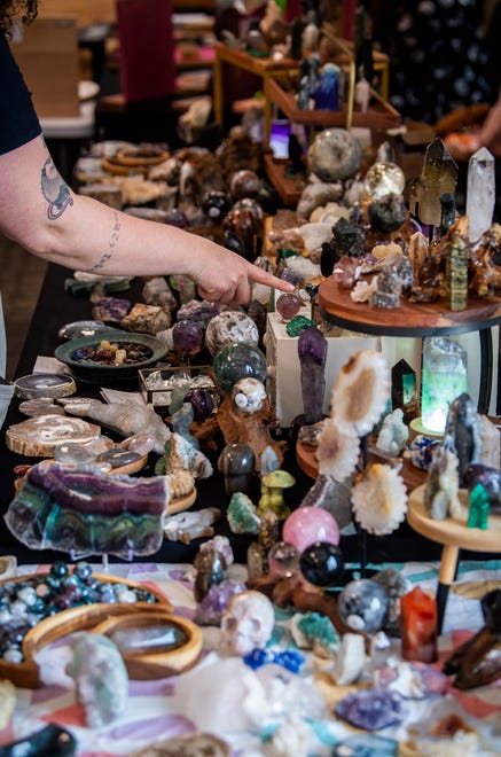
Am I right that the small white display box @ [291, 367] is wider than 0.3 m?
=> no
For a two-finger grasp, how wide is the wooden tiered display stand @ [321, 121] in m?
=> 0.29 m
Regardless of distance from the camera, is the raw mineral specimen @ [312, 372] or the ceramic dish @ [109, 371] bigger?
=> the ceramic dish
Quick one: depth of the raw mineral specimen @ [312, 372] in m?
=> 2.68 m
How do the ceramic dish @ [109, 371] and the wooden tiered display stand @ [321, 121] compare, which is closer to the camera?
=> the ceramic dish
